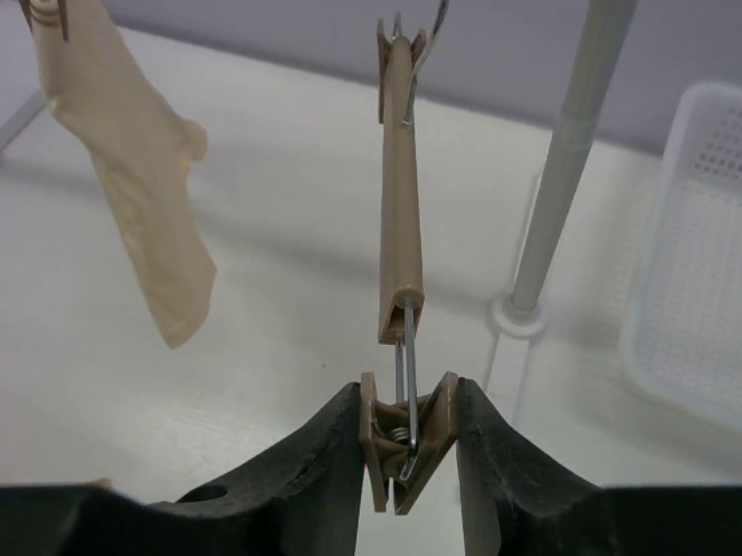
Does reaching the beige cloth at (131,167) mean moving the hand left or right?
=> left
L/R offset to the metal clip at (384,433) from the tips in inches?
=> left 0.3 in
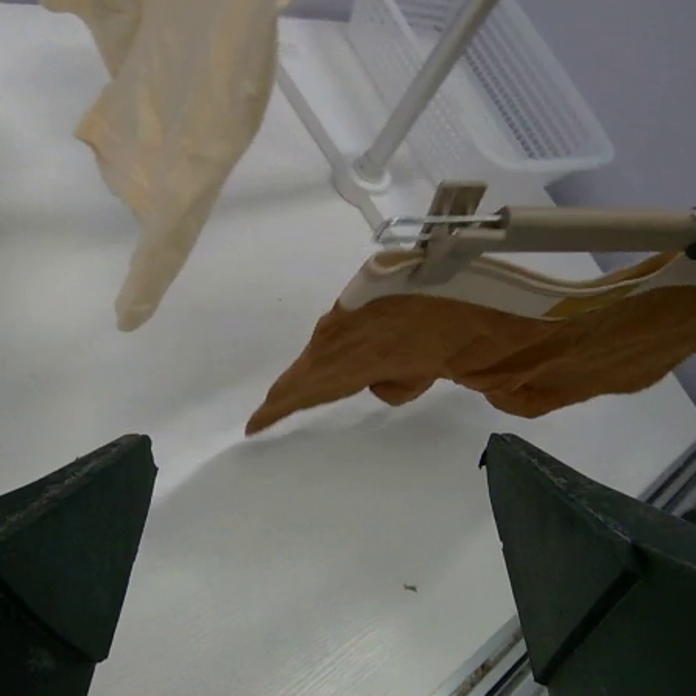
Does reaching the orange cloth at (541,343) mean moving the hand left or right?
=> right
